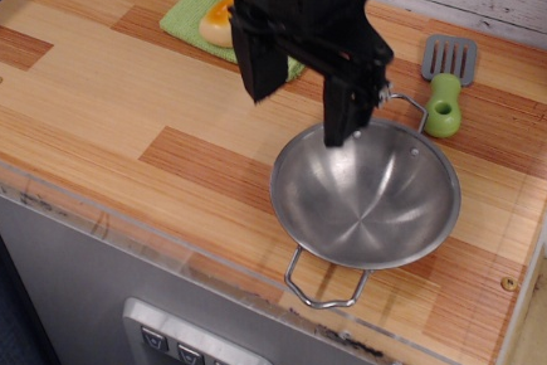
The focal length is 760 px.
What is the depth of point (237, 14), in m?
0.39
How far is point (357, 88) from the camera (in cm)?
35.3
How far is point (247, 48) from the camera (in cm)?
38.8
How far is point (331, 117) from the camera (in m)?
0.37
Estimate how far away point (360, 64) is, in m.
0.35
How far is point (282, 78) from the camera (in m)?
0.42
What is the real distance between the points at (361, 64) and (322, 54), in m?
0.03
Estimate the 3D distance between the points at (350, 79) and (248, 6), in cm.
7.3
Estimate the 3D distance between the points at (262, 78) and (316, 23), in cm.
6.9
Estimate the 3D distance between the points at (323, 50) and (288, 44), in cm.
1.9
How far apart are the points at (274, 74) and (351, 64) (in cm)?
7.6
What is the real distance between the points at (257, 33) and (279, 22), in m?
0.03
